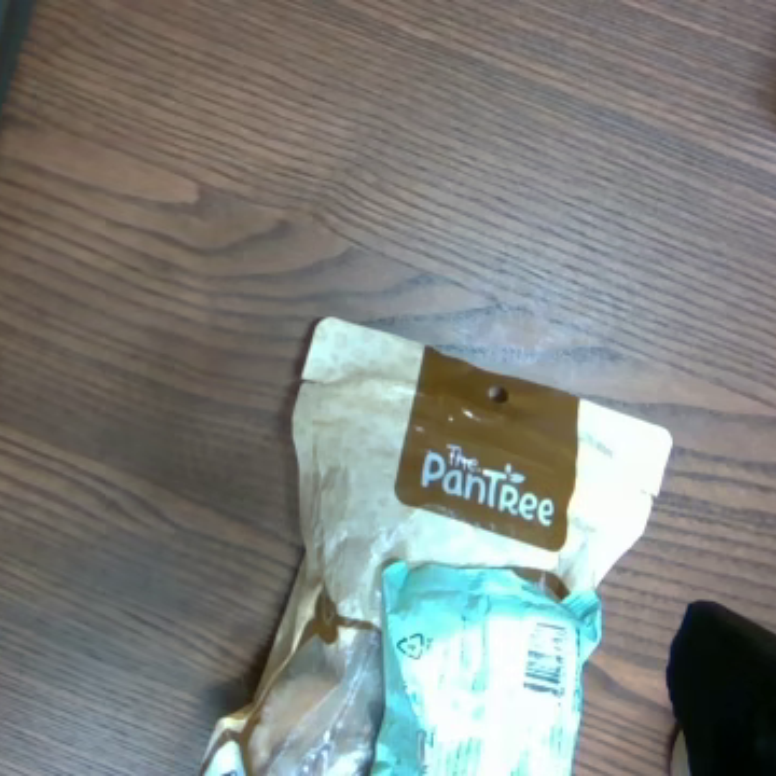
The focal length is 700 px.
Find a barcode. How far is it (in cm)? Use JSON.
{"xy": [544, 667], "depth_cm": 23.6}
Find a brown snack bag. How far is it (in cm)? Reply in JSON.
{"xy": [468, 470], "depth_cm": 25.8}
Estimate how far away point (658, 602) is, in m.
0.292
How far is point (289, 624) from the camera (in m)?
0.279
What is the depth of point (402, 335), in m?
0.288
